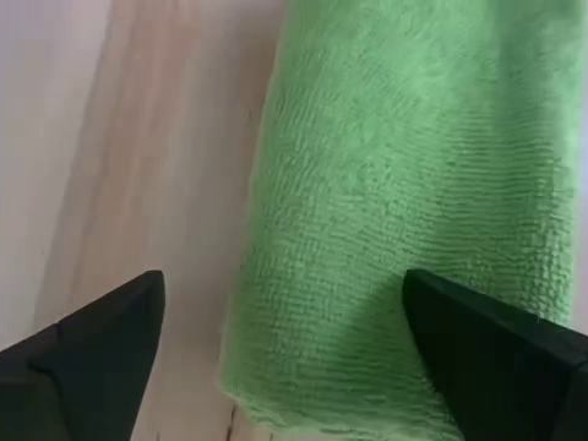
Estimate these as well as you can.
**Given pixel (248, 129) and pixel (327, 385), return the one farther from the camera. Use a full sentence.**
For pixel (248, 129) versus pixel (327, 385), the deeper object is pixel (248, 129).

**Given pixel (174, 109) and pixel (463, 207), return the one farther from the camera. Use a full sentence.**
For pixel (174, 109) versus pixel (463, 207), the deeper object is pixel (174, 109).

**Given pixel (534, 357) and pixel (565, 178), return the one farther from the camera. Use a full sentence.**
For pixel (534, 357) versus pixel (565, 178), the deeper object is pixel (565, 178).

**What is the direct line distance between pixel (248, 129) and pixel (327, 385)? Use a full sentence.**
A straight line from pixel (248, 129) to pixel (327, 385) would be 88 mm long.

**I need to know if pixel (370, 72) is closer than 200 mm to the camera. Yes or no?**
yes

